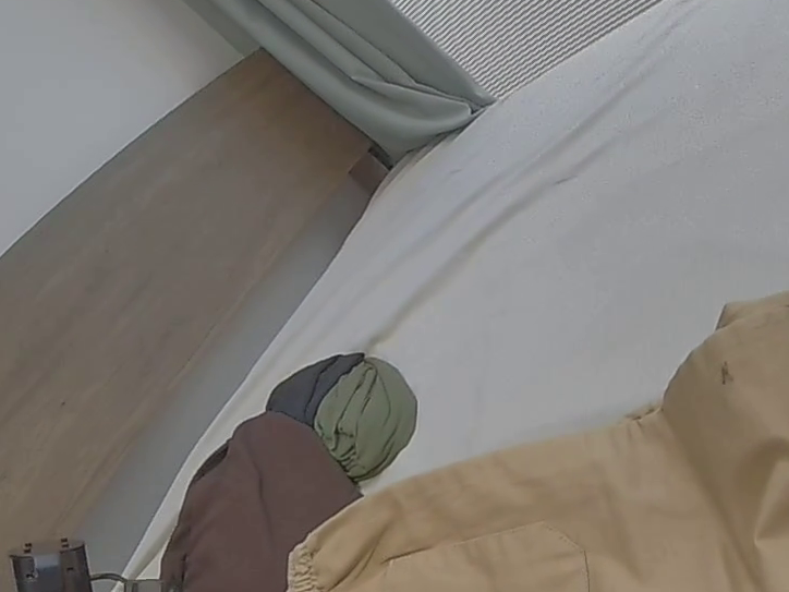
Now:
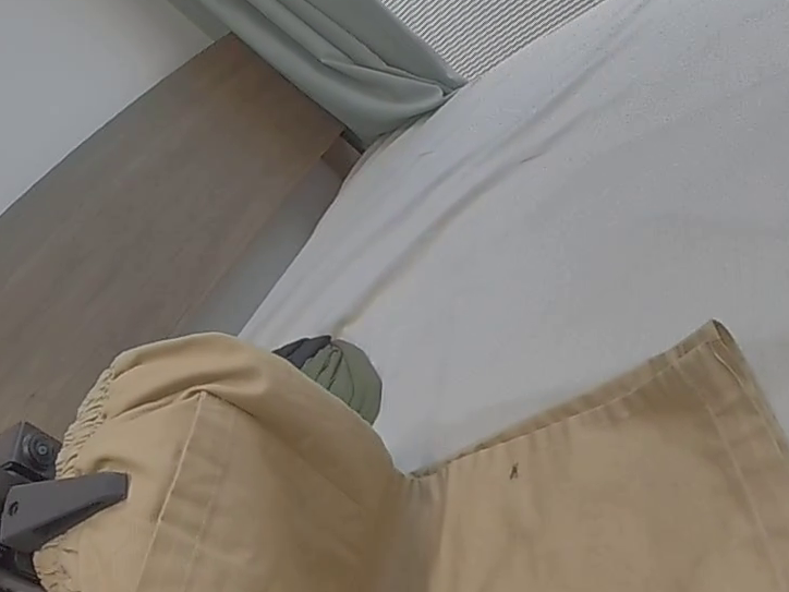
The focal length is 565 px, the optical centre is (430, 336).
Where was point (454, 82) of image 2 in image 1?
[483, 100]
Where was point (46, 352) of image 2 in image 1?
[77, 362]
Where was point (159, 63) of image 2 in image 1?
[191, 77]
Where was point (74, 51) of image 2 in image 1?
[107, 64]
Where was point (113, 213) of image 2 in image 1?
[145, 225]
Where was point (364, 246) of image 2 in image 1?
[395, 264]
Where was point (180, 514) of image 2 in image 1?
moved
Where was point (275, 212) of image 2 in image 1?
[303, 226]
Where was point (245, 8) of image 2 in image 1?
[276, 23]
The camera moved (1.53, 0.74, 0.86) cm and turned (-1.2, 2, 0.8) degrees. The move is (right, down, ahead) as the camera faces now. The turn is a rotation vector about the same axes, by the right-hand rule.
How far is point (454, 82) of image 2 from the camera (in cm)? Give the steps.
Match in image 1: (483, 100)
Lens distortion: too large to triangulate
Depth ≈ 125.7 cm
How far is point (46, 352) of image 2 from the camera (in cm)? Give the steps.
Match in image 1: (77, 362)
Lens distortion: too large to triangulate
Depth ≈ 84.6 cm
